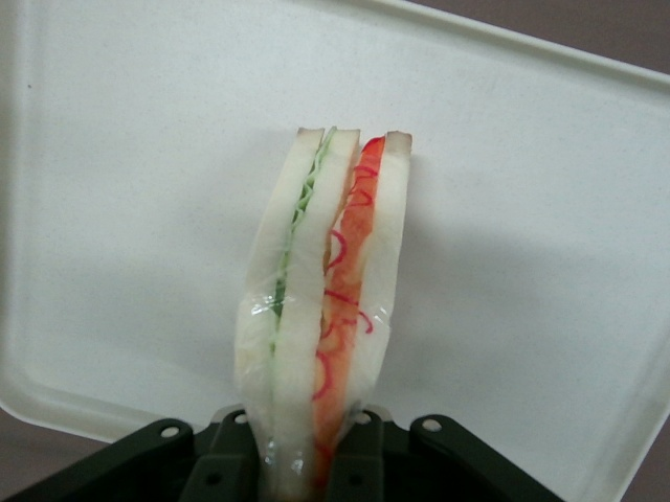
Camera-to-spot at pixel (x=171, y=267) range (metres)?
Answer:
0.220 m.
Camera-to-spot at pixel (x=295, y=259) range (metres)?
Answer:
0.132 m.
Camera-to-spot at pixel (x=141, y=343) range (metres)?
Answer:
0.233 m.
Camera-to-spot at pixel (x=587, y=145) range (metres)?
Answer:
0.193 m.
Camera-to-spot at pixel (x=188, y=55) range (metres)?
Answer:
0.192 m.
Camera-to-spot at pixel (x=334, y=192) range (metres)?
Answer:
0.146 m.
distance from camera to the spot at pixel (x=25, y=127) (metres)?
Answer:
0.204 m.
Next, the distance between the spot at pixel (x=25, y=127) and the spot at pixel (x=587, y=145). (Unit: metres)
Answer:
0.278 m.
